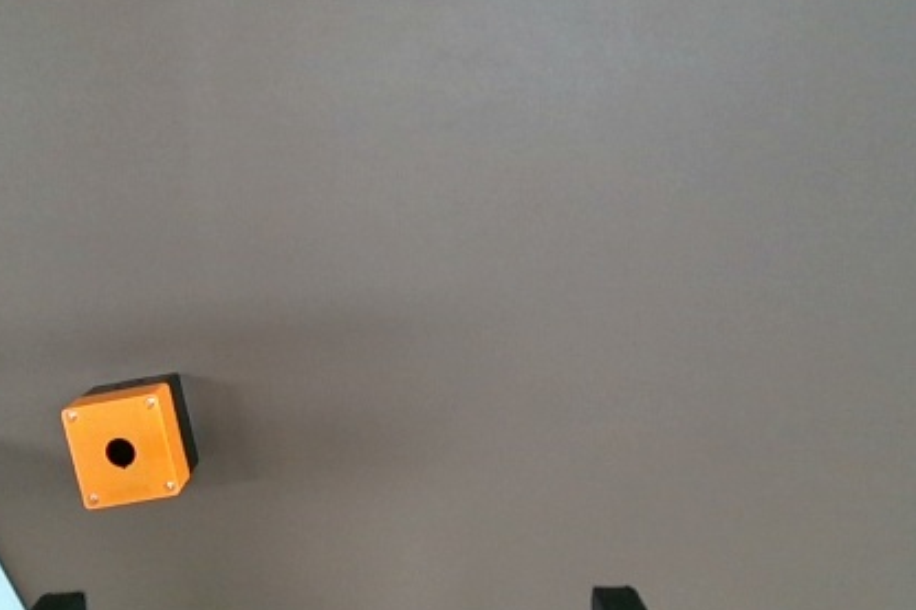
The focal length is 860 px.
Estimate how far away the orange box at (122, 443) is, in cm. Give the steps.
Physical size ~ 8.6 cm
Edge pixels: (71, 454), (190, 430)
Apparent size = sqrt((190 - 71)**2 + (454 - 430)**2) = 121 px
Distance from the camera = focal length * physical size / apparent size = 860 * 8.6 / 121 = 61.1 cm
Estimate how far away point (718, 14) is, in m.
0.620
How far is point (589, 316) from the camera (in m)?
0.658
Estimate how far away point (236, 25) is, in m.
0.627
